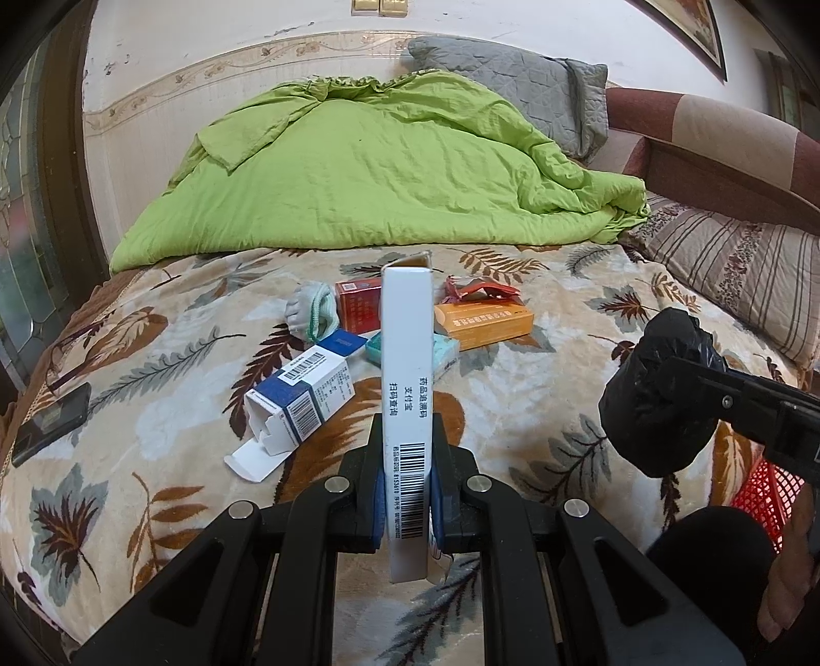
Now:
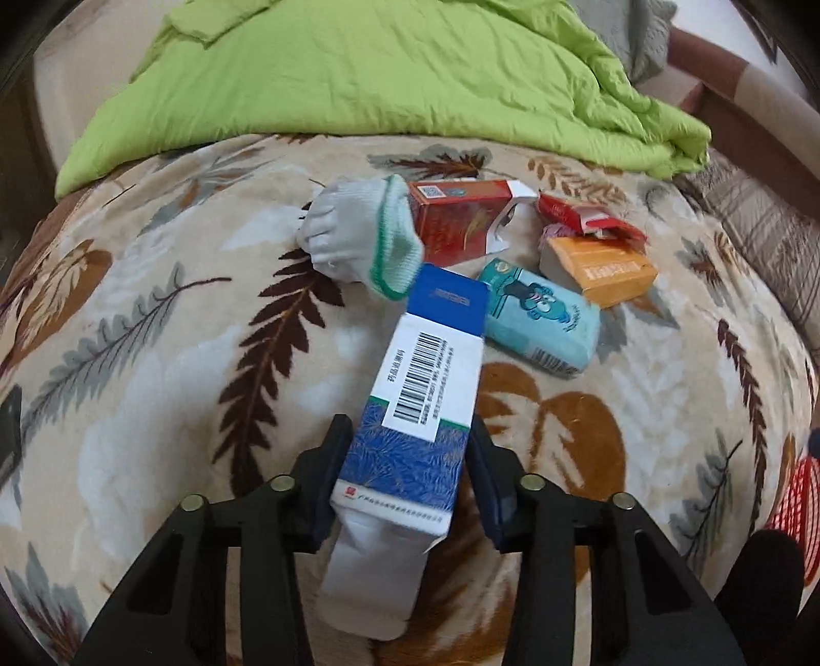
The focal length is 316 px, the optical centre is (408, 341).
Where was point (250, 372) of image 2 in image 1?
[250, 376]
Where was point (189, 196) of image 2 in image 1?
[221, 289]
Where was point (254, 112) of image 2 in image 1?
[265, 231]
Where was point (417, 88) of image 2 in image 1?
[379, 209]
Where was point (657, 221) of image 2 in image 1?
[577, 279]
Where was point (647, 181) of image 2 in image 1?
[587, 247]
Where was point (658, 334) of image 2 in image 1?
[531, 357]
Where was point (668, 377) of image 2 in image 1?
[528, 383]
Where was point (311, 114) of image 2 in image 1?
[304, 234]
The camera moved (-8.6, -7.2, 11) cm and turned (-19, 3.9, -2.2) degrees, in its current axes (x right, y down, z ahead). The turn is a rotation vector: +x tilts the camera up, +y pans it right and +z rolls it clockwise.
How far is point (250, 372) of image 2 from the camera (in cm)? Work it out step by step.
In image 1: (250, 376)
Lens distortion: too large to triangulate
Depth: about 13.2 cm
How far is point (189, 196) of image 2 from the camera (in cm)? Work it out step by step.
In image 1: (221, 289)
Lens distortion: too large to triangulate
Depth: about 22.6 cm
